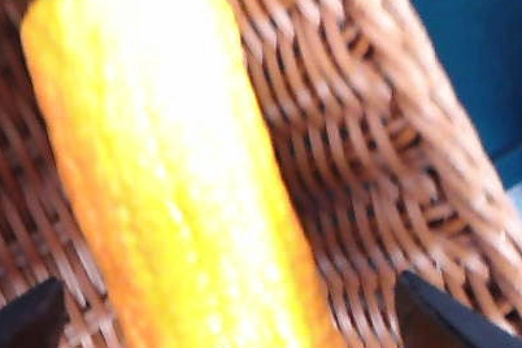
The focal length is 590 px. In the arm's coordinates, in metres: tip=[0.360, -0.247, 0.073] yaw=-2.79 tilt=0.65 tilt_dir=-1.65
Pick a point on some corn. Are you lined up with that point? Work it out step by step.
Corn: at (190, 225)
Where the gripper would land if it went straight down: (236, 290)
Offset right in the image ≈ -0.012 m
Offset up in the image ≈ 0.013 m
Image right, in the arm's axes = (cos(yaw), sin(yaw)) = (cos(-2.79), sin(-2.79)) = (-0.939, -0.344)
Image up, in the arm's axes = (-sin(yaw), cos(yaw)) = (0.344, -0.939)
Move = offset right × image right + offset up × image up = -0.012 × (-0.939, -0.344) + 0.013 × (0.344, -0.939) = (0.016, -0.008) m
Target = tip + move = (0.360, -0.247) + (0.016, -0.008) = (0.376, -0.255) m
Distance to move = √(0.016² + (-0.008)²) = 0.018 m
Lined up (within 0.02 m)? 0.018 < 0.02, so yes
